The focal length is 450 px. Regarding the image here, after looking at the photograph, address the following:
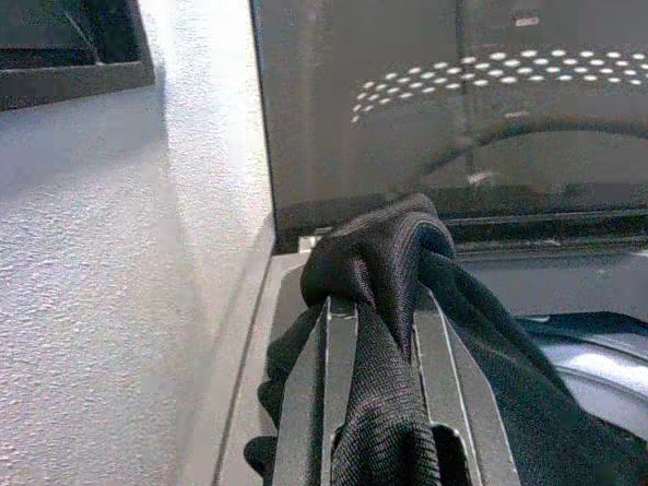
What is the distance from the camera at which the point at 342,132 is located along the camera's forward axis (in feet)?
1.227

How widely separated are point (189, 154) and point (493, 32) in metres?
0.388

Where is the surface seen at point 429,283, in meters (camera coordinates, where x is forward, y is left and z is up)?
(0.109, -0.026, -0.010)

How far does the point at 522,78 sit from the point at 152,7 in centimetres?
38.9

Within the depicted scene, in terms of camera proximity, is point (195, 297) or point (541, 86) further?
point (195, 297)

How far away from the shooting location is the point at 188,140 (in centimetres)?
56.7

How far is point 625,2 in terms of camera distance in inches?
12.96

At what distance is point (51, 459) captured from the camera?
0.939ft

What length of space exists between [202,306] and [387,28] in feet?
1.451

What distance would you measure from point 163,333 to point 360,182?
0.271m

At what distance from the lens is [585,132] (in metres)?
0.377

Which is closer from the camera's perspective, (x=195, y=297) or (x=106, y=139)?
(x=106, y=139)

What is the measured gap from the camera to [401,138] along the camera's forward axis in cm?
37.7

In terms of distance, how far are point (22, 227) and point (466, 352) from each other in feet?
0.927

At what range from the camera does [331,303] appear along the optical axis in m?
0.094

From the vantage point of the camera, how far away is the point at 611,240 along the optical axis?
40.5 centimetres

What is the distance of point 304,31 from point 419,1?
3.48 inches

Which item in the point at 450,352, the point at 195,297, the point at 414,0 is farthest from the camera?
the point at 195,297

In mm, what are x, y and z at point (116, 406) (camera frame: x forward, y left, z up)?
(370, 173, -137)

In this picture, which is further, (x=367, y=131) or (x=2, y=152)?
(x=367, y=131)

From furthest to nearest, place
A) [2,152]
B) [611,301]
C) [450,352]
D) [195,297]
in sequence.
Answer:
[195,297] > [611,301] > [2,152] > [450,352]

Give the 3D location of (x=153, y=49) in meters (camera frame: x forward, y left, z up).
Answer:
(0.494, 0.192, 0.218)

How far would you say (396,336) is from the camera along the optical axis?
8.4cm
